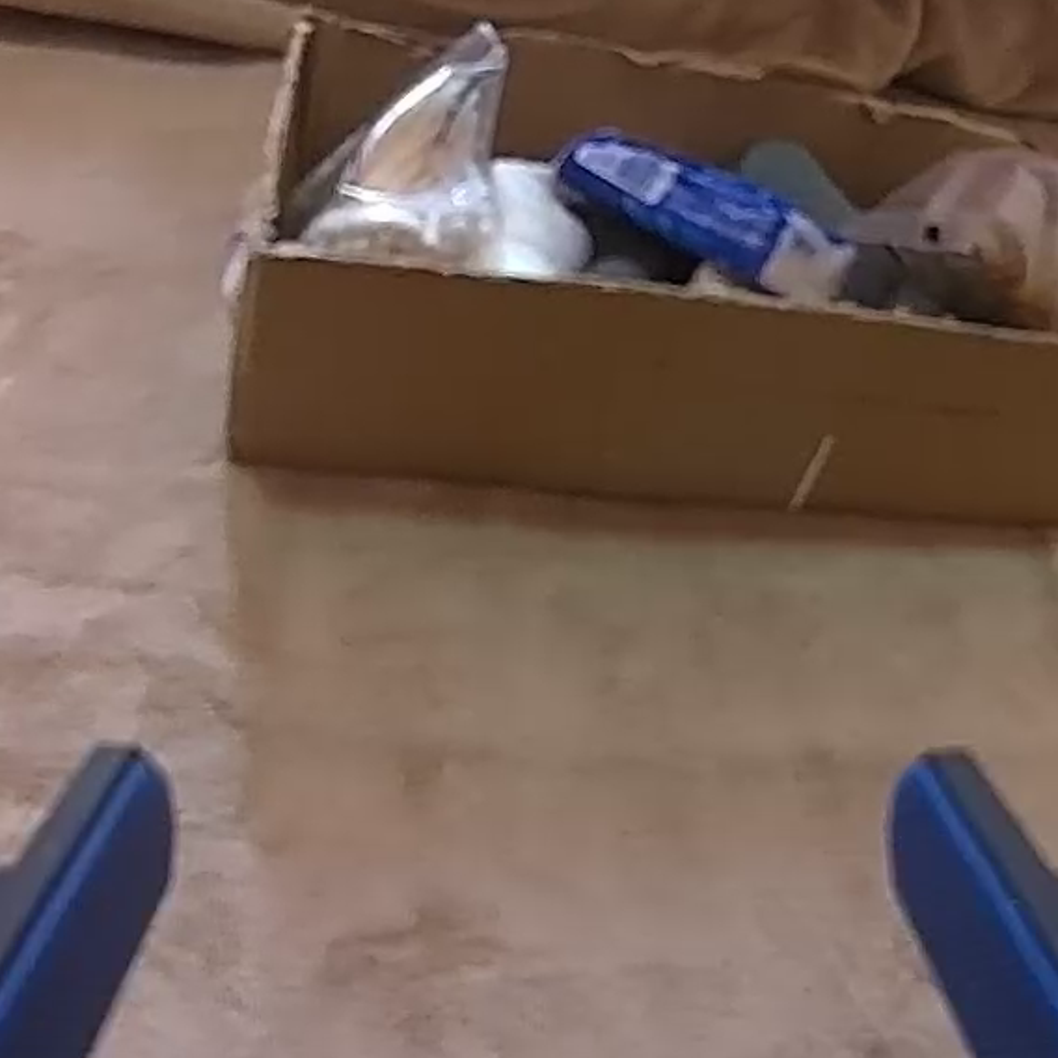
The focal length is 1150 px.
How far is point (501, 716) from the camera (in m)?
0.24
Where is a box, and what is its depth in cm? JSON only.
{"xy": [358, 369], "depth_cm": 24.6}
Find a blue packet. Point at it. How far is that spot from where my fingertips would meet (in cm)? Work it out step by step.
Where the fingertips would meet: at (518, 776), depth: about 13.1 cm
Blue packet: at (699, 209), depth: about 28.0 cm
Ahead = object depth - fingertip depth = 28.0 - 13.1 = 14.9 cm
Right of the fingertips: about 4.5 cm
Down from the fingertips: about -10.2 cm
Straight-line distance = sqrt(ahead^2 + right^2 + down^2) = sqrt(14.9^2 + 4.5^2 + (-10.2)^2) = 18.6 cm
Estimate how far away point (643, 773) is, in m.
0.23
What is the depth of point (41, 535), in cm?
24.4
